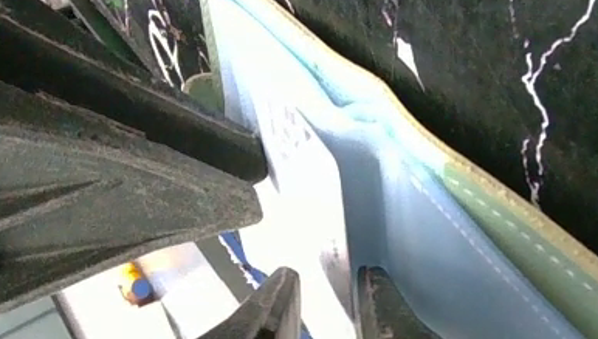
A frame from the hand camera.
The point at (326, 297) sits 0.168m from the camera.
The image puts the point at (10, 61) at a depth of 0.158m.
Of the point at (0, 186) and the point at (405, 200), nearest the camera position is the point at (405, 200).
